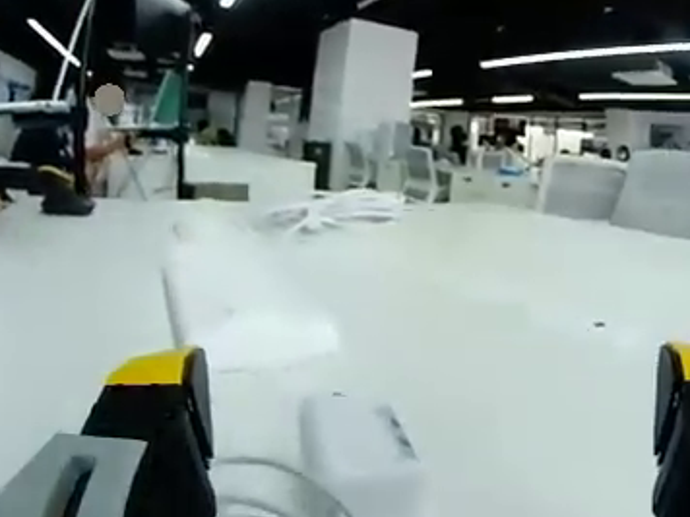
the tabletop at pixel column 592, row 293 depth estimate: 36.1 centimeters
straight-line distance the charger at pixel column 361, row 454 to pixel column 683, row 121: 526.8 centimeters
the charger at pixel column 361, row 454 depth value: 12.0 centimeters
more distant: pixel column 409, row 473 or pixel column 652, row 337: pixel column 652, row 337
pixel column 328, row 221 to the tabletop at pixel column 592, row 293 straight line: 39.2 centimeters
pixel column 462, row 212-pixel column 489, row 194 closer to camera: pixel column 462, row 212
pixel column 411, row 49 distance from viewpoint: 481.1 centimeters
